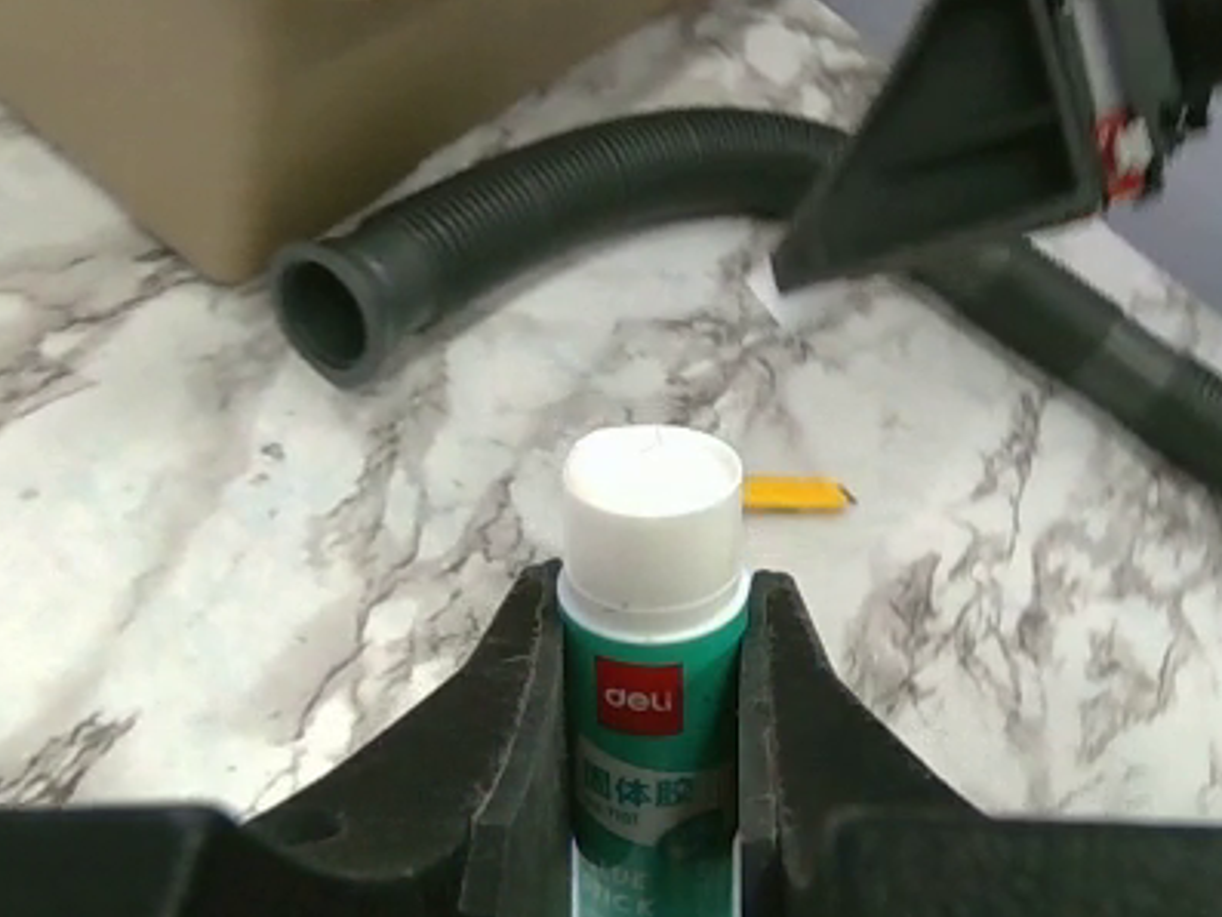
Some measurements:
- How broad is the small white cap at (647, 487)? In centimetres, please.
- Around 1.7 cm, I'd say.
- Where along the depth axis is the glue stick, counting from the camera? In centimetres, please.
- It's about 11.3 cm away.
